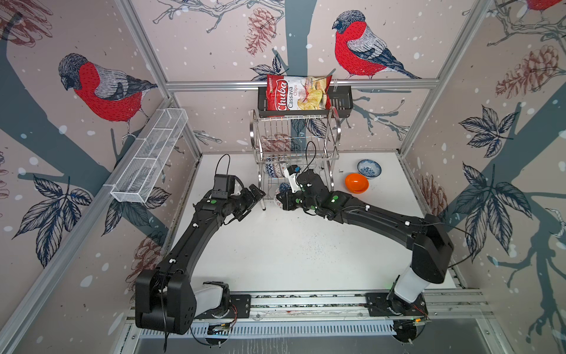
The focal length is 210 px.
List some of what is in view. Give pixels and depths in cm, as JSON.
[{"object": "aluminium horizontal frame bar", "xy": [335, 83], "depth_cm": 93.7}, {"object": "aluminium frame corner post", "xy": [141, 34], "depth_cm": 79.5}, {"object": "red cassava chips bag", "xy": [284, 93], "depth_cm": 90.8}, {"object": "blue floral small bowl", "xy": [370, 168], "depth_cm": 114.5}, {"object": "aluminium base rail", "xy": [272, 315], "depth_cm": 72.9}]
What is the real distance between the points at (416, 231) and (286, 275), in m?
0.533
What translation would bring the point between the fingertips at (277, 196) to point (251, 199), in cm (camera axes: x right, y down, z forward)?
-8.7, 0.6, -6.1
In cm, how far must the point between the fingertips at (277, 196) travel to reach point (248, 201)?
11.4
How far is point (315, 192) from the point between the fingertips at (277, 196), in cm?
22.1
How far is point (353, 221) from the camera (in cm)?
56.7
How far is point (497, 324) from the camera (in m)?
0.713
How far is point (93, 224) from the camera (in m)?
0.575
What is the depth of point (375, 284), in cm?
79.6
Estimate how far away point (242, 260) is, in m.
0.857
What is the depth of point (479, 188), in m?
0.769
